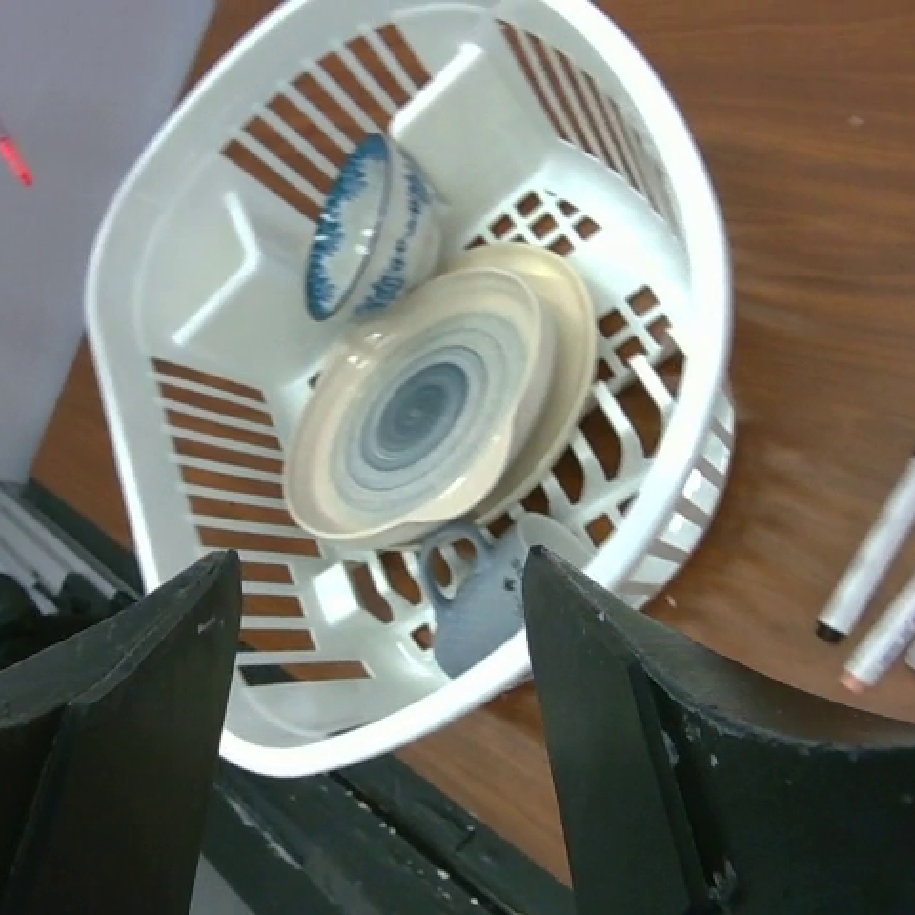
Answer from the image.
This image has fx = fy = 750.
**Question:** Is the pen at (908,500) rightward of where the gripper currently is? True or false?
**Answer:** true

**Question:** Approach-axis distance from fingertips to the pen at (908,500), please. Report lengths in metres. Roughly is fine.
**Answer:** 0.12 m

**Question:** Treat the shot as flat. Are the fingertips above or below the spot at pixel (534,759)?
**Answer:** above

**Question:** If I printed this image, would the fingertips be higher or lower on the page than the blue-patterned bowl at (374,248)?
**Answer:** lower

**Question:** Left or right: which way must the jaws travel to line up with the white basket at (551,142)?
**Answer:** right

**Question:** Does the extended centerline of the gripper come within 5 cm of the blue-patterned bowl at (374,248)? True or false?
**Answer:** false

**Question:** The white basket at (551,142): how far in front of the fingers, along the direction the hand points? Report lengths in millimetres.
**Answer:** 371 mm

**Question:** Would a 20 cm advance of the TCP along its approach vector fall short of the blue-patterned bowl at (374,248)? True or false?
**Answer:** true

